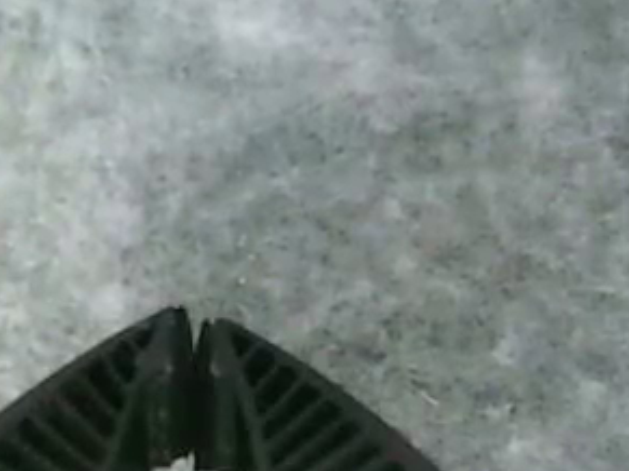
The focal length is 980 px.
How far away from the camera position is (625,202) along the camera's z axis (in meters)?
0.144

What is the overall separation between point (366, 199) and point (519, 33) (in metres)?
0.031

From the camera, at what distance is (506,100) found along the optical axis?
0.140 metres

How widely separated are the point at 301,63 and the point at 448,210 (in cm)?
3.0

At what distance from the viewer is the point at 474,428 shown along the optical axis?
14.7 centimetres

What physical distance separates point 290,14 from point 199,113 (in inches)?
0.73

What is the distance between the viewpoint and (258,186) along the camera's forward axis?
0.451 ft

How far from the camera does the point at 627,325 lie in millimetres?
148

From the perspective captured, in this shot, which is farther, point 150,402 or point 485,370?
point 485,370

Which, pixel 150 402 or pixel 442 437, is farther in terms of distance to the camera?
pixel 442 437

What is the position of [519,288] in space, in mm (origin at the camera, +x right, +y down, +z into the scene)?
(29, 8, 145)

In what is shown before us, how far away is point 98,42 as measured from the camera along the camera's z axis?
0.431 ft

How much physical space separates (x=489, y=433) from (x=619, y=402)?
20 millimetres

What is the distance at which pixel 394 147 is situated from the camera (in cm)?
13.9

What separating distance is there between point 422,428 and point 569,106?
51 millimetres

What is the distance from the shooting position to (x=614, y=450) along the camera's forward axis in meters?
0.150

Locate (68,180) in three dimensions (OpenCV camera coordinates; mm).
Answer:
(-34, -8, 134)

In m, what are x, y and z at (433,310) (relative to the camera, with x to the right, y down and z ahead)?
(0.017, 0.011, 0.144)

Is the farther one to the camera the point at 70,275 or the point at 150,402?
the point at 70,275

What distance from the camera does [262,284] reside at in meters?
0.140
